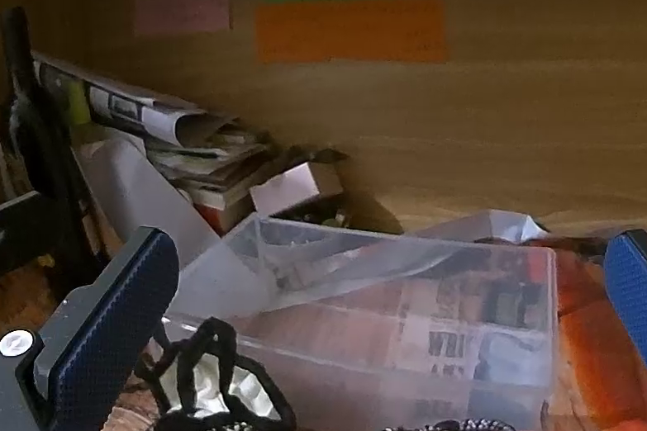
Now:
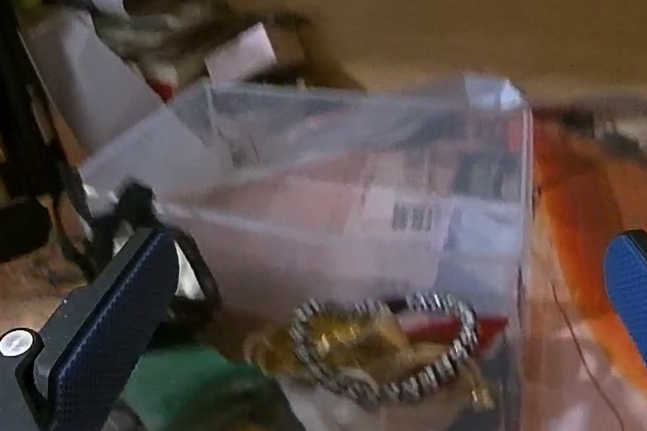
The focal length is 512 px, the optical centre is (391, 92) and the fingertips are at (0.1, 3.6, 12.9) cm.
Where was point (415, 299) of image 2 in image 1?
[467, 423]
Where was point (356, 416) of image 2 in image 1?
out of view
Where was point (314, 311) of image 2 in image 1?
out of view
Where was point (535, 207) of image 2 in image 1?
[556, 331]
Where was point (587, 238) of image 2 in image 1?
[602, 359]
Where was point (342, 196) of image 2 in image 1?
[382, 325]
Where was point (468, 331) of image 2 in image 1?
out of view
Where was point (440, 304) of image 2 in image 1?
[486, 425]
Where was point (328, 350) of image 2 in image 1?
out of view
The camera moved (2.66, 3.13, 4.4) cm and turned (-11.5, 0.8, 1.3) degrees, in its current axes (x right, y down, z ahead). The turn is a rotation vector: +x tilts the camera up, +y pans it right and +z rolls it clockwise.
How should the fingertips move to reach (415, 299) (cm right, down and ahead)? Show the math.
Match in image 1: (467, 423)
Lens distortion: too large to triangulate
Estimated depth: about 18.1 cm
Right of the camera: about 0.9 cm
Down from the camera: about 7.8 cm
Offset = (right, down, depth) - fingertips = (0.9, 7.8, 18.1) - (0.1, 3.6, 12.9) = (0.8, 4.2, 5.2) cm
Between the fingers? no
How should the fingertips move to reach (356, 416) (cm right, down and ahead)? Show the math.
Match in image 1: out of view, so can't triangulate
Estimated depth: about 15.0 cm
Right of the camera: about -1.2 cm
Down from the camera: about 11.1 cm
Offset = (right, down, depth) - fingertips = (-1.2, 11.1, 15.0) - (0.1, 3.6, 12.9) = (-1.3, 7.5, 2.1) cm
Between the fingers? no
